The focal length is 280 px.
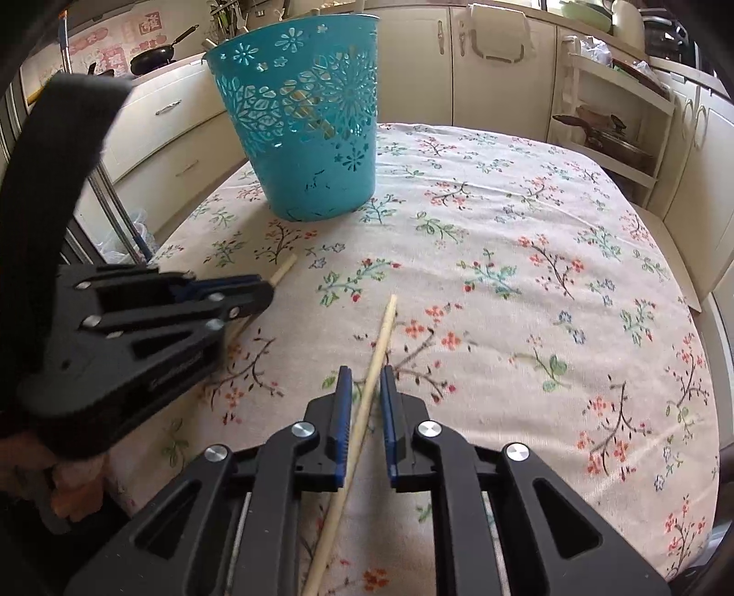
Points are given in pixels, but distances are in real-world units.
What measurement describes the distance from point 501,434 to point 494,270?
102mm

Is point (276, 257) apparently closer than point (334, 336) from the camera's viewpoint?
No

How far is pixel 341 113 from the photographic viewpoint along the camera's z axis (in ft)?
0.50

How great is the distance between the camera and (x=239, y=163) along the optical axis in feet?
4.34

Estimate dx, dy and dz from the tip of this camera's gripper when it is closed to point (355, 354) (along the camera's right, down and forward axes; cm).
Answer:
(-0.7, -1.3, 1.0)

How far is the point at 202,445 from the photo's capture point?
112 mm

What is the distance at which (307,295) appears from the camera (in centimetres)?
16.9

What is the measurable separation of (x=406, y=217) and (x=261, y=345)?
13.9 cm

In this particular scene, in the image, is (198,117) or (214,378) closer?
(214,378)

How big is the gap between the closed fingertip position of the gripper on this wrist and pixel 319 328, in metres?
0.04

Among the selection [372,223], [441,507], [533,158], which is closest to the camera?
[441,507]

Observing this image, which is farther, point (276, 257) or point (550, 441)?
point (276, 257)

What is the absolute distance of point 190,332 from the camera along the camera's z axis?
0.09 m

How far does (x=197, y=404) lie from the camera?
127 millimetres

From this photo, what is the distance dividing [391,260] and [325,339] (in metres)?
0.07

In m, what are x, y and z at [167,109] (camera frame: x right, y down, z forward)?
(-0.846, -0.835, 0.735)

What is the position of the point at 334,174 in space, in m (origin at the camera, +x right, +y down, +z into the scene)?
(-0.024, -0.097, 0.190)

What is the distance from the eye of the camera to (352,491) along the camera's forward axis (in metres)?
0.10

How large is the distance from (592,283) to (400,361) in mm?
146

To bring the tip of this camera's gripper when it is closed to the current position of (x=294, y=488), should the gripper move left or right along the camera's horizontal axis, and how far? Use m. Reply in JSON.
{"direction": "left", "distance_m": 0.019}

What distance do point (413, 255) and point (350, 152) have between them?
0.292 ft

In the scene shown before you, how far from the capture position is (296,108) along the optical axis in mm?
140

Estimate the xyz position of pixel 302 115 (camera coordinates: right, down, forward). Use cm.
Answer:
(-4.1, -12.1, 14.5)

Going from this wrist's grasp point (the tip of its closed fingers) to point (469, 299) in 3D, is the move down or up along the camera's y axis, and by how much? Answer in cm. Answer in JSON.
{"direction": "up", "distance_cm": 4.1}

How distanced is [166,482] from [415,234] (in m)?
0.22

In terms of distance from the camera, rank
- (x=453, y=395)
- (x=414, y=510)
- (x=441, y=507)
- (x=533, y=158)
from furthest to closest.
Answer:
(x=533, y=158) > (x=453, y=395) > (x=414, y=510) > (x=441, y=507)

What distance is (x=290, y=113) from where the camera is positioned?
0.14 metres
